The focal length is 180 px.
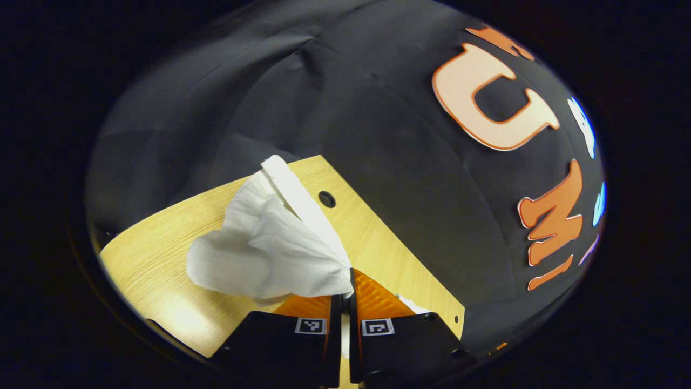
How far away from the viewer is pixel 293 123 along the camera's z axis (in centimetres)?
50.5

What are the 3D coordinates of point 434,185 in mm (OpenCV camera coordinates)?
(237, -37, 415)

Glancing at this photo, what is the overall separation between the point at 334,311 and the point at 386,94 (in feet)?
1.555

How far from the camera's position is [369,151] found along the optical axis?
0.476 meters

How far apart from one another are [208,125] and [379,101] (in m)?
0.524

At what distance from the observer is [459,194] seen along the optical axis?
1.264 feet

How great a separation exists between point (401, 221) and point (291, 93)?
1.855 ft

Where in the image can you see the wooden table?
(151, 259)

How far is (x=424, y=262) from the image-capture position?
53.3 cm

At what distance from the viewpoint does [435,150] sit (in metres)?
0.371

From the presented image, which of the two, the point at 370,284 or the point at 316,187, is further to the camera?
the point at 316,187

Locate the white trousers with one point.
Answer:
(264, 243)

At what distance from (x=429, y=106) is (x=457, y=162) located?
171mm

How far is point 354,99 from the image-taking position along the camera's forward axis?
1.326 feet

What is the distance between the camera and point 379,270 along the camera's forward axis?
41.0 centimetres

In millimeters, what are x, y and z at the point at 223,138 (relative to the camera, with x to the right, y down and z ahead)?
(-414, -230, 449)

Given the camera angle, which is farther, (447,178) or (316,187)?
(316,187)

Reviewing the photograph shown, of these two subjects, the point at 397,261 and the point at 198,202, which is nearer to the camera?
the point at 198,202

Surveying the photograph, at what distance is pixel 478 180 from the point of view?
342 millimetres
